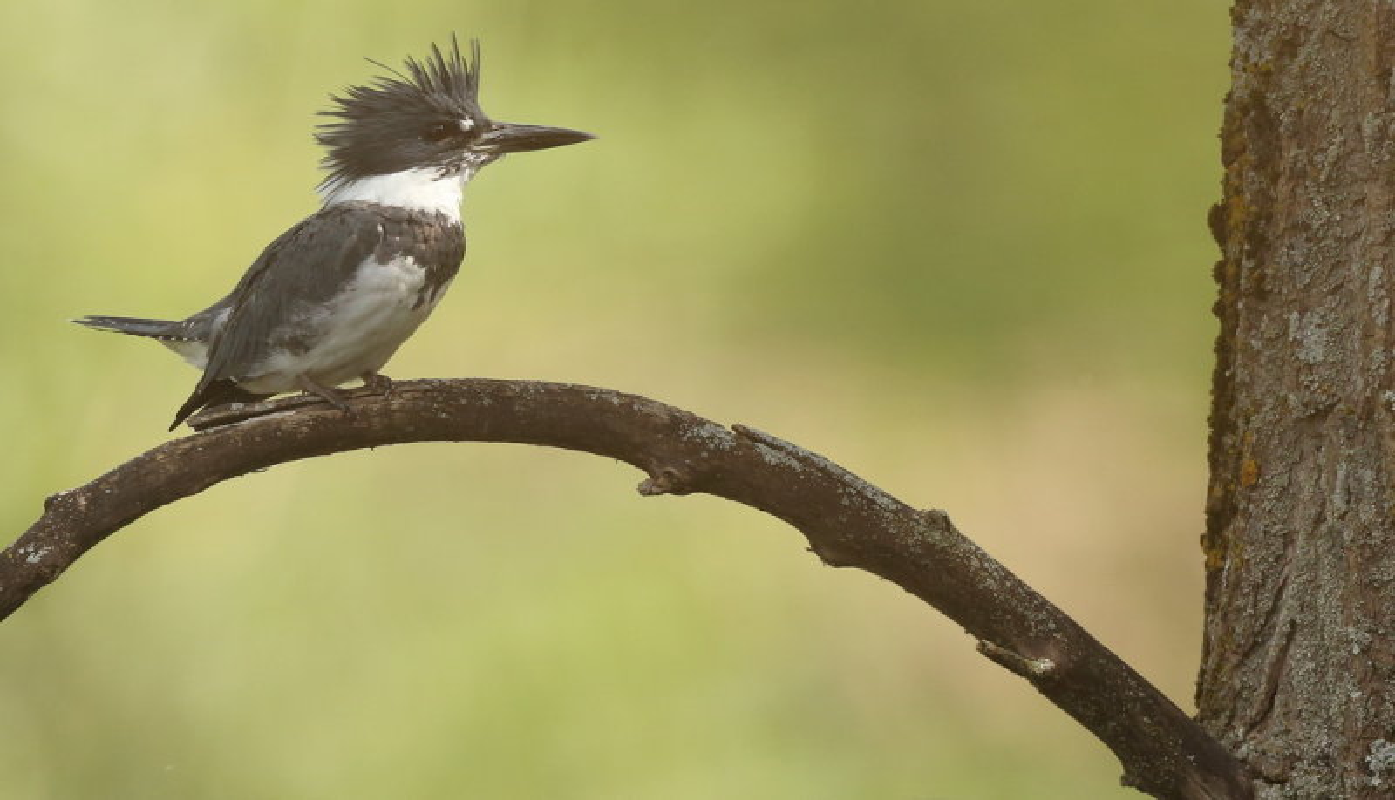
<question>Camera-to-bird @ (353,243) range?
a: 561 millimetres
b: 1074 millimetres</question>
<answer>b</answer>
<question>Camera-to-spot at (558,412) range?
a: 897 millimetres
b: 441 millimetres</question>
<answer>a</answer>
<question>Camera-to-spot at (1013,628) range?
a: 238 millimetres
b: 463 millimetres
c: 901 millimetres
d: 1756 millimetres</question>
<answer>c</answer>
